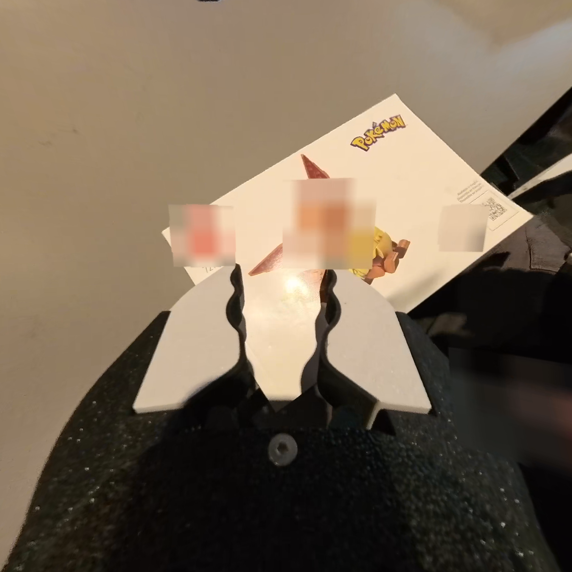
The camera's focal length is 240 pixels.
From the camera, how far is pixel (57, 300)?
6 inches

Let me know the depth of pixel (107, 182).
7 inches

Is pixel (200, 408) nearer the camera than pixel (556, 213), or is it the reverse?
pixel (200, 408)

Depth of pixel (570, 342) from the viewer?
7 inches

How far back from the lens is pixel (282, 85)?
7 inches

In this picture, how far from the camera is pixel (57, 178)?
7 inches

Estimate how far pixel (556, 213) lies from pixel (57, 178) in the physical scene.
14 inches

